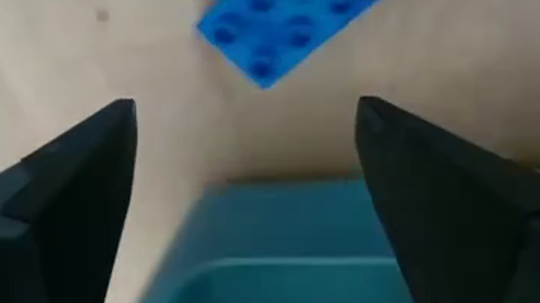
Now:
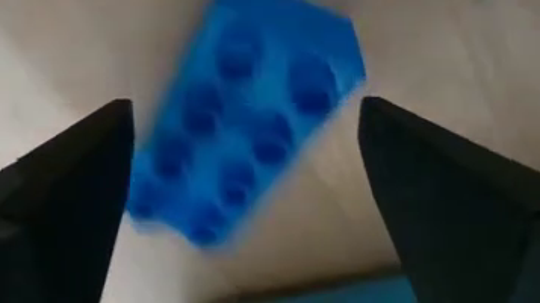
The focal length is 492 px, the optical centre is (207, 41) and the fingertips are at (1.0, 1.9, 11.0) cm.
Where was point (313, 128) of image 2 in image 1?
out of view
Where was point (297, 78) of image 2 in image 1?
out of view
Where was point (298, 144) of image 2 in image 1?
[368, 1]
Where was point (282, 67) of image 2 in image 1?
out of view
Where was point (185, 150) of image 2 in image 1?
out of view
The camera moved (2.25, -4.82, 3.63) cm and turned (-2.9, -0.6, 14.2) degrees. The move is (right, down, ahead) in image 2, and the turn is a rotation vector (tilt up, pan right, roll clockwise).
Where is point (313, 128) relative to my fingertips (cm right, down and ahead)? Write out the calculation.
Same point in image 1: out of view, so can't triangulate
Estimated depth ~ 9.7 cm
Right of the camera = (x - centre x) * depth / focal length = (313 - 207) * 9.7 / 492 = 2.1 cm
Down from the camera = (y - centre y) * depth / focal length = (128 - 41) * 9.7 / 492 = 1.7 cm
Offset = (right, down, depth) - fingertips = (2.1, 1.7, 9.7) - (1.0, 1.9, 11.0) = (1.1, -0.2, -1.3) cm
Between the fingers? yes
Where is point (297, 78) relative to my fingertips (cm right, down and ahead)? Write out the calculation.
Same point in image 1: out of view, so can't triangulate
Estimated depth ~ 9.1 cm
Right of the camera = (x - centre x) * depth / focal length = (297 - 207) * 9.1 / 492 = 1.7 cm
Down from the camera = (y - centre y) * depth / focal length = (78 - 41) * 9.1 / 492 = 0.7 cm
Offset = (right, down, depth) - fingertips = (1.7, 0.7, 9.1) - (1.0, 1.9, 11.0) = (0.7, -1.2, -1.9) cm
Between the fingers? maybe
